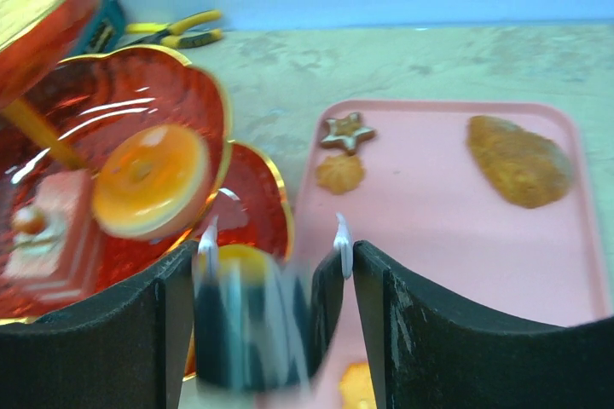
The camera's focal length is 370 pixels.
<question>Estimate the distance that separates the orange pastry at (525, 166) and the pink tray at (513, 256). Answer in centimetres. Number only.</question>
<answer>6.9</answer>
<question>The pink tray — depth in centimetres? Number only.</question>
<answer>27.1</answer>
<question>The orange pastry at (525, 166) — how wide is it in reality in centimetres? Number only.</question>
<answer>5.8</answer>
